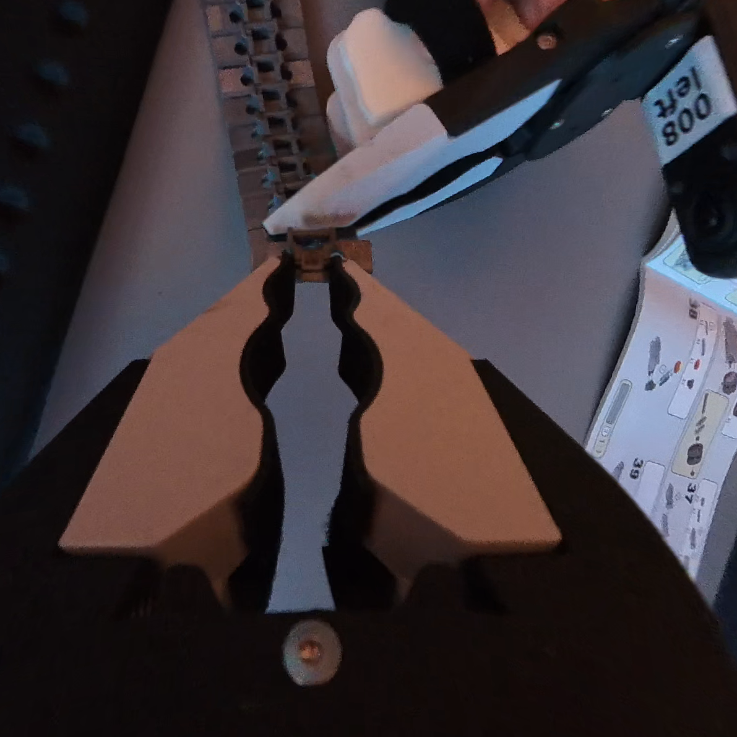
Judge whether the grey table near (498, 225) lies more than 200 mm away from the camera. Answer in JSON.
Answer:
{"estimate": true}
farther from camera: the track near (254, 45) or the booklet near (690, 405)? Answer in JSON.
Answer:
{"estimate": "booklet"}
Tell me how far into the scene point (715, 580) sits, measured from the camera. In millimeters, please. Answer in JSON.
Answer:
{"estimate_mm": 374}
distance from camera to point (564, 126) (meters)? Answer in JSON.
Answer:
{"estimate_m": 0.187}
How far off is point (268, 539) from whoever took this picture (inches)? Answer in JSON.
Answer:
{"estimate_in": 8.9}
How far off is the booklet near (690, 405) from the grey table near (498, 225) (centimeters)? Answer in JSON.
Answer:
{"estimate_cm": 17.4}
